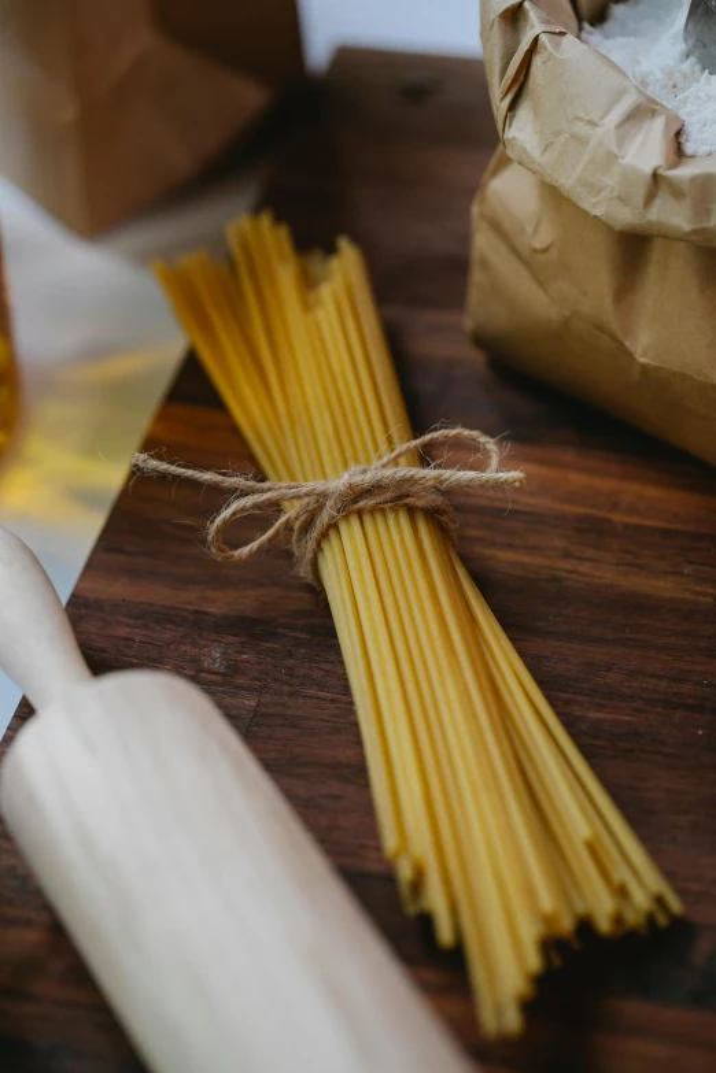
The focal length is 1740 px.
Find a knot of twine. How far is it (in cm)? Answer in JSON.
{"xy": [340, 496], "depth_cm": 47.7}
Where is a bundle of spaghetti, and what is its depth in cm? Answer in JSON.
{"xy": [417, 632], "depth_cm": 46.2}
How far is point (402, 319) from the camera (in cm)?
58.7
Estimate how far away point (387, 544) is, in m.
0.480
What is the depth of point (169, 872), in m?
0.392
